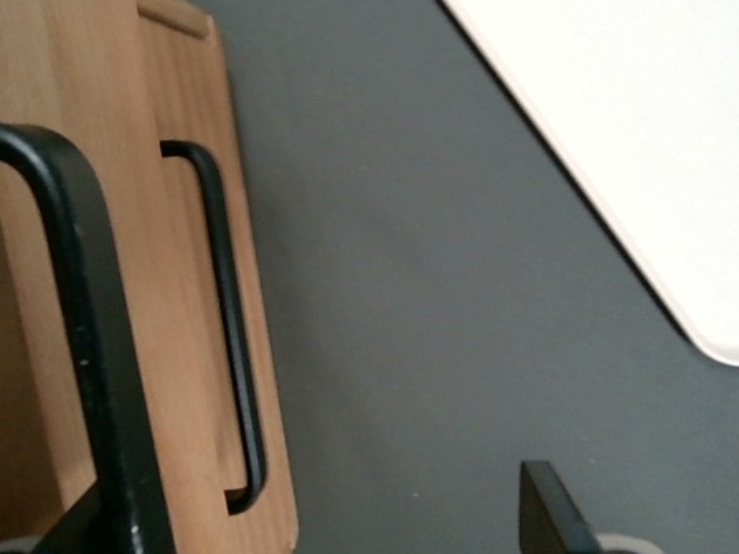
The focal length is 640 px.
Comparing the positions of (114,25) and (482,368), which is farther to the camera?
(482,368)

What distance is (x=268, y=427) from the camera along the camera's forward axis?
390 millimetres

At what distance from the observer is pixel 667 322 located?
0.38m

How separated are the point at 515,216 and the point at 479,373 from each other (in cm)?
10.0

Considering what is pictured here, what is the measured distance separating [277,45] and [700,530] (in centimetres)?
39.6

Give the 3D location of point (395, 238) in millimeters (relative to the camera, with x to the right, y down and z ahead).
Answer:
(15, -24, 389)

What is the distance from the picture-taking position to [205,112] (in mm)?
340

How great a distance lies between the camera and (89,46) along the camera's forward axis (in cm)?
19.9

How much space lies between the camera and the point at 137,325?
0.20 metres

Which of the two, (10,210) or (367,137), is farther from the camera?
(367,137)

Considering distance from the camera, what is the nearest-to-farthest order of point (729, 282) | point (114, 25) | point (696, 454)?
1. point (114, 25)
2. point (729, 282)
3. point (696, 454)

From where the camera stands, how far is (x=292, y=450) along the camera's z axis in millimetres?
430

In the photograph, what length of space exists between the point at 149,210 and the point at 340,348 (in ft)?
0.69

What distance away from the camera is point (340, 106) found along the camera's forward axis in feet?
1.24

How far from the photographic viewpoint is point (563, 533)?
0.11 meters

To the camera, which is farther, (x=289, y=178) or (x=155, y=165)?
(x=289, y=178)

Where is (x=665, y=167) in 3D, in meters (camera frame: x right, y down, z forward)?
(0.167, -0.062, 0.356)

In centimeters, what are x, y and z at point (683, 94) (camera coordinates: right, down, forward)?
(17.4, -10.1, 34.7)

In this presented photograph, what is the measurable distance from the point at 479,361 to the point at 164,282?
22.9cm

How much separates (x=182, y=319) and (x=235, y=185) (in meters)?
0.16

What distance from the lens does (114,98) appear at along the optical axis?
20.9 centimetres

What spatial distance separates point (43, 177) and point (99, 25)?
0.11 m

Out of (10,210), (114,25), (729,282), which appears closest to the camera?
(10,210)
